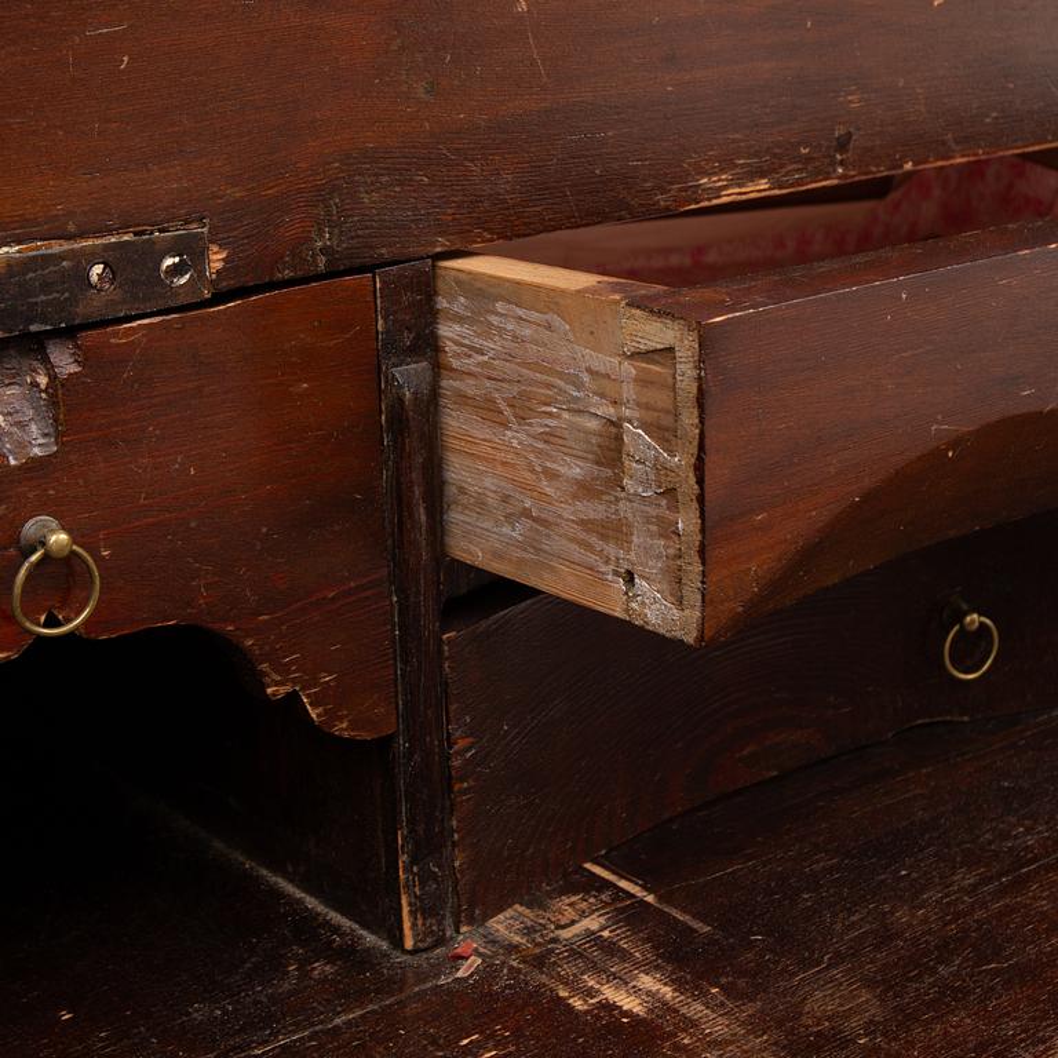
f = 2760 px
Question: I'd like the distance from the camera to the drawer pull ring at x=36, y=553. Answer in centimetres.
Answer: Depth: 80.6 centimeters.

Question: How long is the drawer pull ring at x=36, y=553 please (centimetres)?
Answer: Somewhere around 3.5 centimeters.

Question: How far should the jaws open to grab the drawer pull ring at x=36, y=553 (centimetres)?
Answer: Just about 2.4 centimeters.

